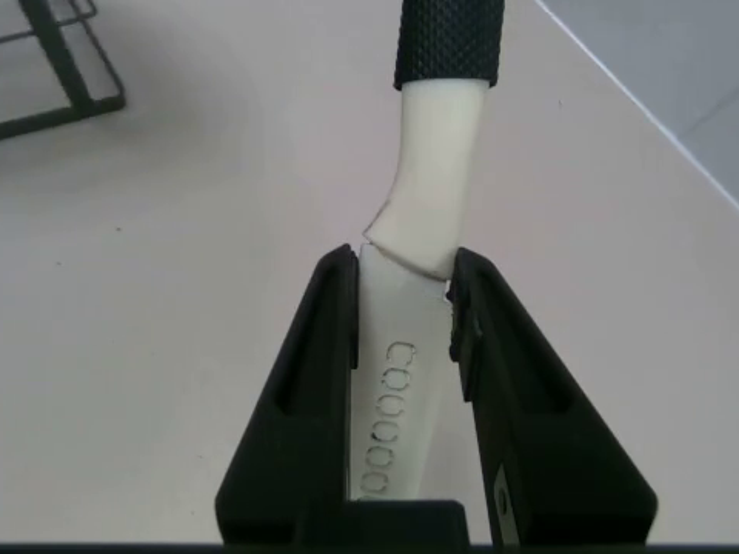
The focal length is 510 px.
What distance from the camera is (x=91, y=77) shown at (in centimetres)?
29.9

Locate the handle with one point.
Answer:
(438, 139)

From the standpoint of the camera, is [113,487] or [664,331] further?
[664,331]

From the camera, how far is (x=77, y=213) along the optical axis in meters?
0.267

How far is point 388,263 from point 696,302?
0.319 meters

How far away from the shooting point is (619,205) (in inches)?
14.24

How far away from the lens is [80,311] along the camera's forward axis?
250 mm

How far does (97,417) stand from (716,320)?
15.12 inches

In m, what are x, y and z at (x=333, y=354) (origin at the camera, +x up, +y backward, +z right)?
(-0.014, -0.093, -0.007)

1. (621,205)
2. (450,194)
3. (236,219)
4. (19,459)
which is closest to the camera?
(450,194)

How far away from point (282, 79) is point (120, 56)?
3.92 inches

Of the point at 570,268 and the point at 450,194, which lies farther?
the point at 570,268

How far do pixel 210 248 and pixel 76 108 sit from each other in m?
0.113

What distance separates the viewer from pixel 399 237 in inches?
4.55

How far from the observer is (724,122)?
39.8 cm

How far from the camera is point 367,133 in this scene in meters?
0.332

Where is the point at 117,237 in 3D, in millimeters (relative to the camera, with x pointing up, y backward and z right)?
(21, -267, -134)

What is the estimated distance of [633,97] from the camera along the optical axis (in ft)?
1.343
